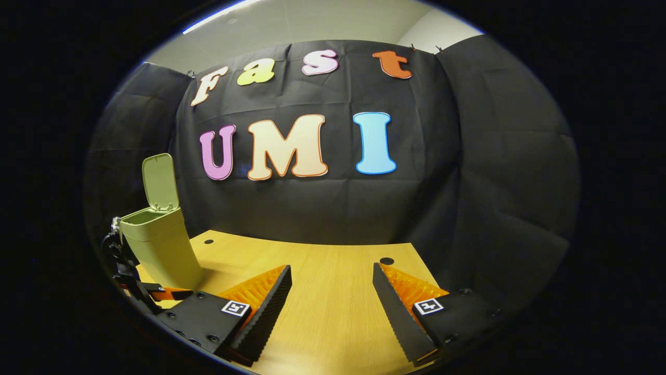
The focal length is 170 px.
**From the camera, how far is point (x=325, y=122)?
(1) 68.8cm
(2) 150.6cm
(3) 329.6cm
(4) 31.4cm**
(1) 68.8cm

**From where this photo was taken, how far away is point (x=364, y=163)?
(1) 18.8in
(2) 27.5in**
(2) 27.5in

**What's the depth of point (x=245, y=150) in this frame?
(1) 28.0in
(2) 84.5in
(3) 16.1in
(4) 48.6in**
(1) 28.0in

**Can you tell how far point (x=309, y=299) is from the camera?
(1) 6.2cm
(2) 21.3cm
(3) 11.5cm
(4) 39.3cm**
(4) 39.3cm

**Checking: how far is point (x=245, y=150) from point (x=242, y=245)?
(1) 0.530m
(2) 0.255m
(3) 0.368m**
(1) 0.530m

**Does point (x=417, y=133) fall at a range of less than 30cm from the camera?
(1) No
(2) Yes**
(1) No

